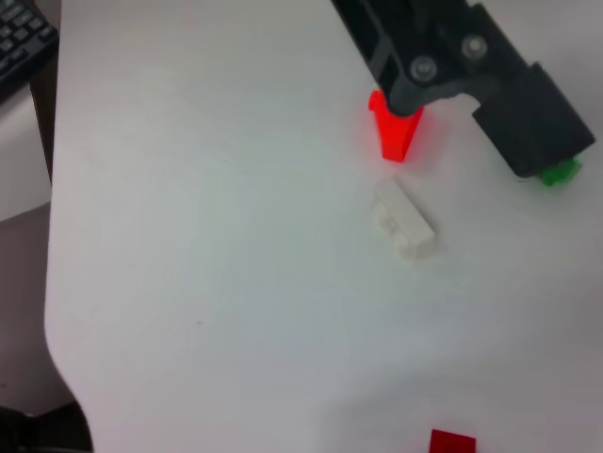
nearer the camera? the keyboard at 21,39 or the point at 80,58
Should be the point at 80,58.
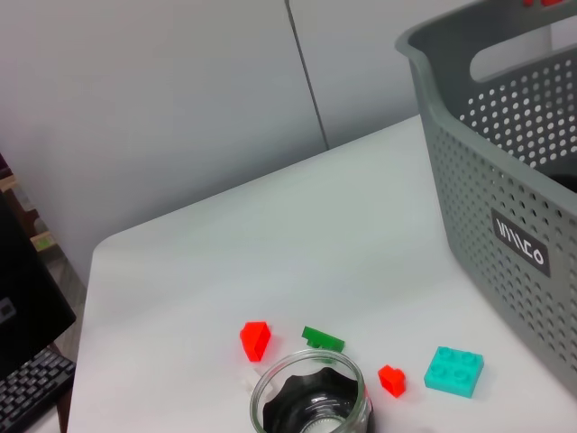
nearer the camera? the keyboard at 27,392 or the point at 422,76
Should be the point at 422,76.
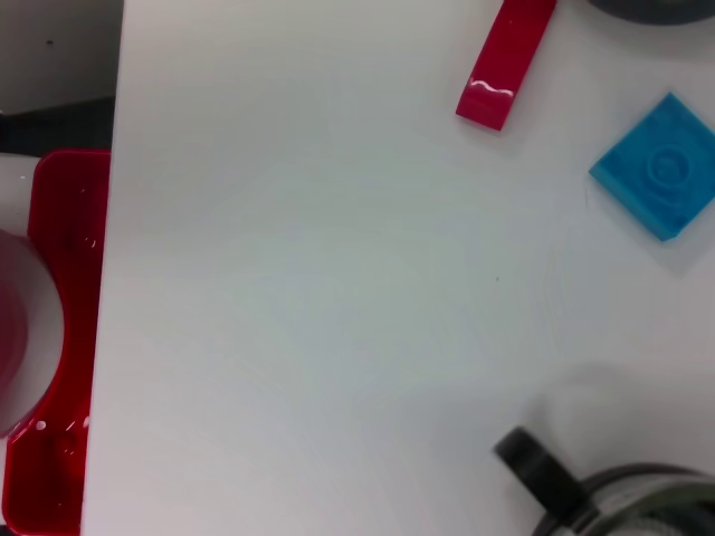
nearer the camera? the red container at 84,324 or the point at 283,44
Should be the point at 283,44.
